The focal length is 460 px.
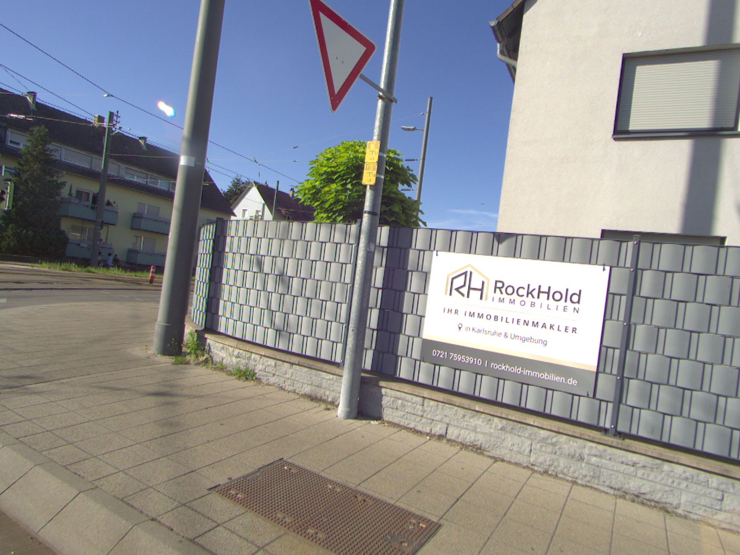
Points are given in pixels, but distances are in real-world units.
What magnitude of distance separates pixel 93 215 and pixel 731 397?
40175mm

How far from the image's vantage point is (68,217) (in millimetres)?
33817

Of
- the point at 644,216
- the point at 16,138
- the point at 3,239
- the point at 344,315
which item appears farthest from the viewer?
the point at 16,138

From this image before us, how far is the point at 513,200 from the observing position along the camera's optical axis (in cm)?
845

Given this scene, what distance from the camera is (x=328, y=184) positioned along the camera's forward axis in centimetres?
772

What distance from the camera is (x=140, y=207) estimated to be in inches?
1587

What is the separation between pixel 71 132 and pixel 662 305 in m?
45.5

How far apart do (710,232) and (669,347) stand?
5062 millimetres

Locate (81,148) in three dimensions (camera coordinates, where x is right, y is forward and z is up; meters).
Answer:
(-23.28, 37.81, 9.99)

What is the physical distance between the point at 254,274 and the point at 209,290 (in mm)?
1019

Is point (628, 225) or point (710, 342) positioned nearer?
point (710, 342)

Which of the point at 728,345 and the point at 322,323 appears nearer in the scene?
the point at 728,345

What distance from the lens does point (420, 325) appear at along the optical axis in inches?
169

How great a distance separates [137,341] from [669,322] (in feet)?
21.5

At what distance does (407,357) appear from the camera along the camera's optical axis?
170 inches

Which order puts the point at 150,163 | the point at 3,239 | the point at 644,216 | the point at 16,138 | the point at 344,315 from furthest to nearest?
the point at 150,163
the point at 16,138
the point at 3,239
the point at 644,216
the point at 344,315

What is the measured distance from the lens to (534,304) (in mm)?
3759

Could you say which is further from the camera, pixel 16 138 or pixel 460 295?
pixel 16 138

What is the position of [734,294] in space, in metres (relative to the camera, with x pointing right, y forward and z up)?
(2.52, 3.08, -0.11)

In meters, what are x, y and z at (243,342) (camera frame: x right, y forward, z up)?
(-1.57, 5.72, -0.78)

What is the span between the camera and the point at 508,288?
3.86m

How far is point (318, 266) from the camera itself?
4938 mm

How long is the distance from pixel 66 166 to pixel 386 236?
1512 inches
